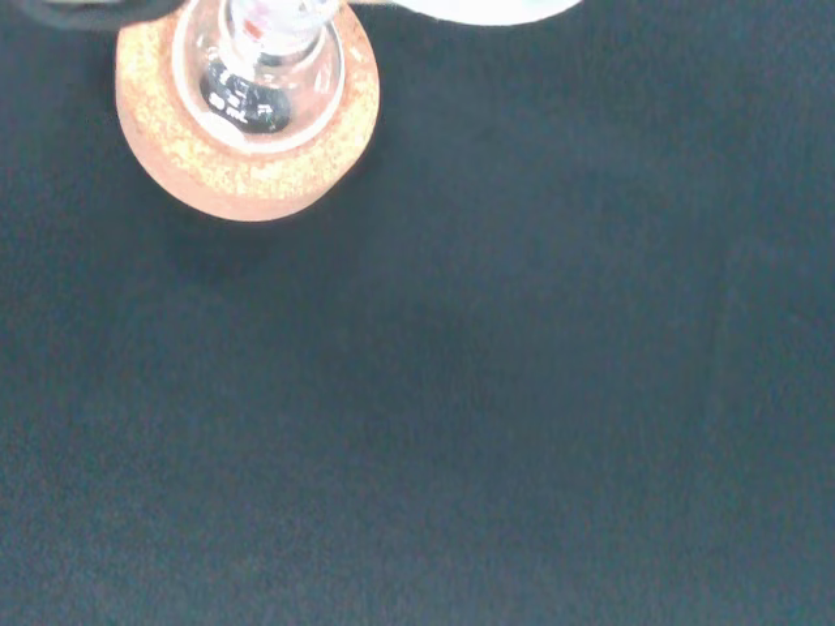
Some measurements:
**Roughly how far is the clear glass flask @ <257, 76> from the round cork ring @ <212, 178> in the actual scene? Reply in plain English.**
That's roughly 3.2 cm.

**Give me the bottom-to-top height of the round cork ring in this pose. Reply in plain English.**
I'd say 3.2 cm.

